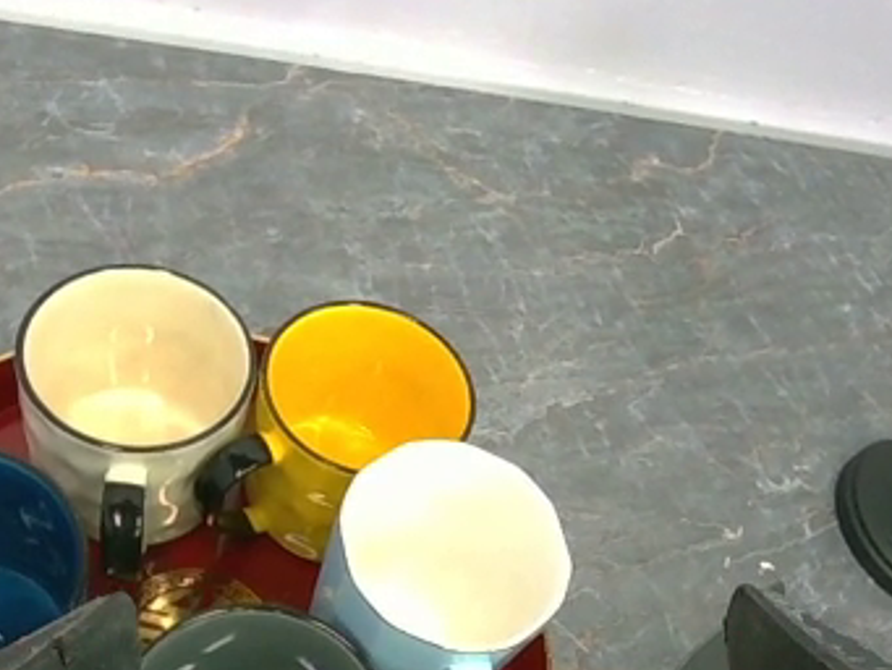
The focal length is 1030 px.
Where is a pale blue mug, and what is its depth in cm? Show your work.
Pixel: (443, 574)
Opposite edges: (321, 566), (525, 641)
Size in pixels = sqrt((525 - 321)^2 + (641 - 566)^2) = 217 px
True size ≈ 7.5 cm
Depth = focal length * true size / size in pixels = 1030 * 7.5 / 217 = 35.6 cm
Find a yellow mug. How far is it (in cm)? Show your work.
Pixel: (362, 380)
Opposite edges: (212, 515), (433, 333)
Size in pixels = sqrt((433 - 212)^2 + (515 - 333)^2) = 286 px
True size ≈ 12.0 cm
Depth = focal length * true size / size in pixels = 1030 * 12.0 / 286 = 43.2 cm
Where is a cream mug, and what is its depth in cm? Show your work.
Pixel: (134, 354)
Opposite edges: (66, 281), (192, 474)
Size in pixels = sqrt((192 - 66)^2 + (474 - 281)^2) = 230 px
True size ≈ 9.2 cm
Depth = focal length * true size / size in pixels = 1030 * 9.2 / 230 = 41.2 cm
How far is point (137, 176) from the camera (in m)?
0.555
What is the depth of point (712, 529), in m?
0.541
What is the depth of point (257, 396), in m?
0.405
